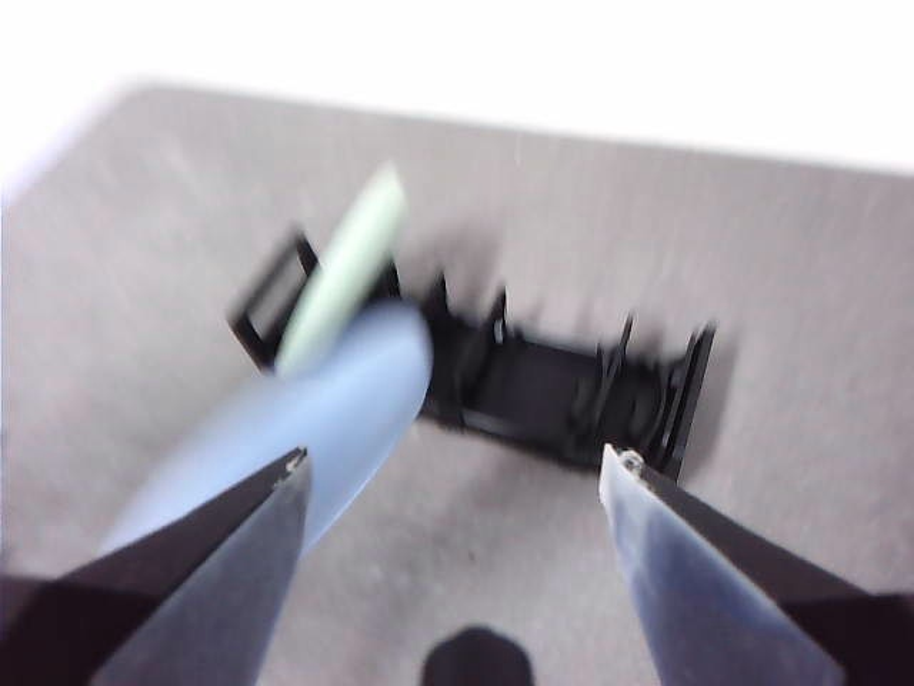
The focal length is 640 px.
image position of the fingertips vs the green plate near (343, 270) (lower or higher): lower
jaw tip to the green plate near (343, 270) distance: 38 cm
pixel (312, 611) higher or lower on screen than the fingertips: lower
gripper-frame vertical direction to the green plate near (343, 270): down
